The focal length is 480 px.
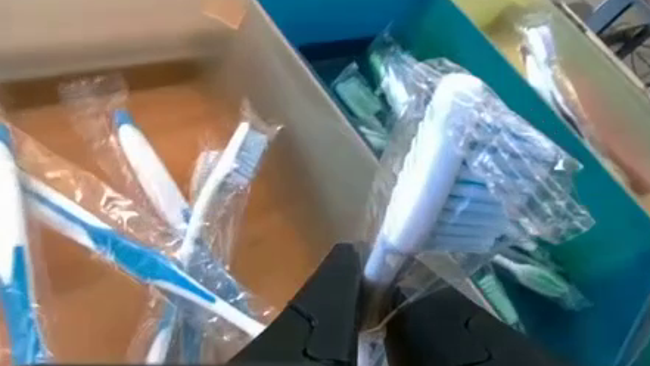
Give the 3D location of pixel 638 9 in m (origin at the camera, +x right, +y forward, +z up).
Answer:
(0.906, 1.378, 0.500)

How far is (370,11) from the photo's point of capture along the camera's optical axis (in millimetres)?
337

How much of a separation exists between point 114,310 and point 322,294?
5.63 inches

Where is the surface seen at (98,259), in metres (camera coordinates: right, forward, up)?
(-0.095, 0.199, -0.032)

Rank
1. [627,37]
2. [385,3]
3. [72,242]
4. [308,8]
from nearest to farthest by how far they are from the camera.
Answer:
1. [72,242]
2. [308,8]
3. [385,3]
4. [627,37]

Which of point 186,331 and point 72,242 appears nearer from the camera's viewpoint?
point 186,331

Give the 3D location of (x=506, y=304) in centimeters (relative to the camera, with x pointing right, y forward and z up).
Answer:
(10.3, 26.9, -6.9)

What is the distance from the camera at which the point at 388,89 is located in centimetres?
30.4

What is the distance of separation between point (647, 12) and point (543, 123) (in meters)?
1.356

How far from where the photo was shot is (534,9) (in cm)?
49.2

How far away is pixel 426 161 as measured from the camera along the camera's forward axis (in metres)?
0.081

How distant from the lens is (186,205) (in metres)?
0.203

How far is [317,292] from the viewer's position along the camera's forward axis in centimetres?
7.9

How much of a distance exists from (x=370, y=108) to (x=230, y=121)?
0.313ft

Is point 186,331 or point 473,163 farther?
point 186,331

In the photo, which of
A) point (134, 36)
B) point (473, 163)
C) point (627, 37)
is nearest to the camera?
point (473, 163)

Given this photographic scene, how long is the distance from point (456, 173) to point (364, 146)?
0.135 m

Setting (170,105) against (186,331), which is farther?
(170,105)

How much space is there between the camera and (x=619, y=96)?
1.525 feet

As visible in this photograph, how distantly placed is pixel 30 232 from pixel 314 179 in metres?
0.124

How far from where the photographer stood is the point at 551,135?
1.088 feet

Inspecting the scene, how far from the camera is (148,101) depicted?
0.837 ft

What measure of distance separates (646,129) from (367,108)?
314 millimetres
